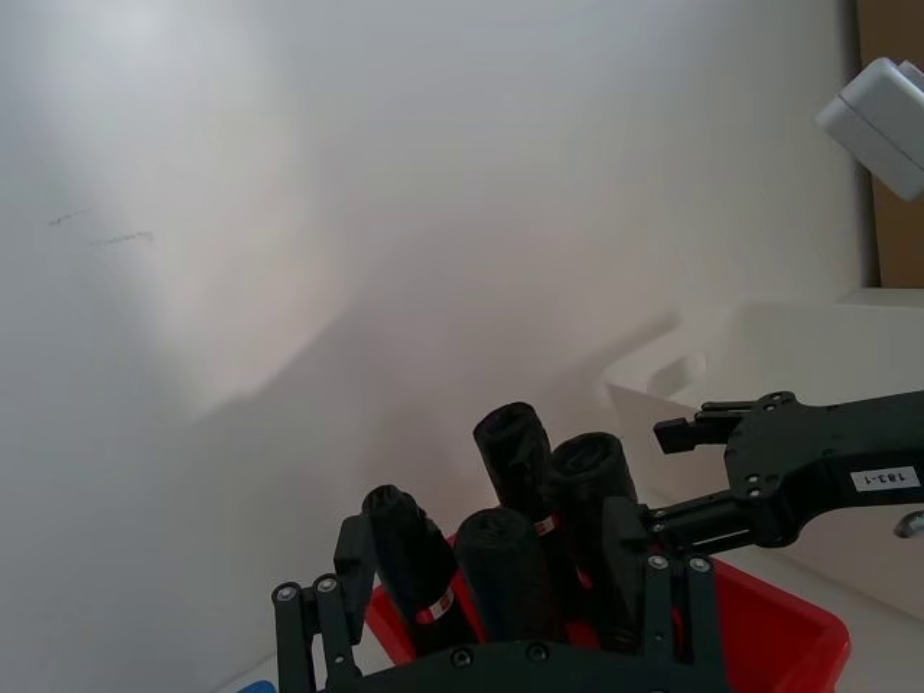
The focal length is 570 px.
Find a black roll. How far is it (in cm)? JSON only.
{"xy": [501, 562], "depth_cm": 24.5}
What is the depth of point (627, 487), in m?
0.298
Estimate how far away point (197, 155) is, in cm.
40.6
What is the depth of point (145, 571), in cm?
41.2
